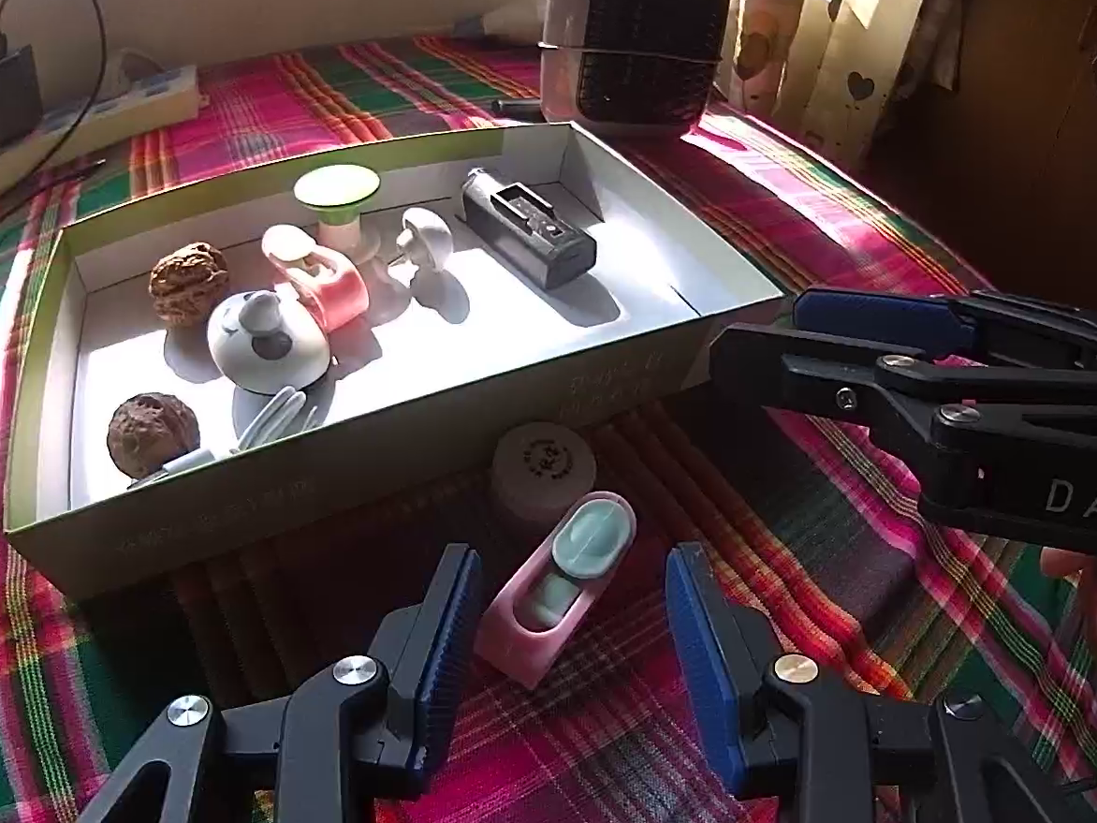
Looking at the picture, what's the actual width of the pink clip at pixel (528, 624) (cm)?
1.7 cm
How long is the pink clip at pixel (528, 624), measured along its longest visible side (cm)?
4.6 cm
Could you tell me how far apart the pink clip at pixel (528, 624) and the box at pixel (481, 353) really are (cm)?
10.3 cm
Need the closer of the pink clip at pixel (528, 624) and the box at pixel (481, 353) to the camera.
The pink clip
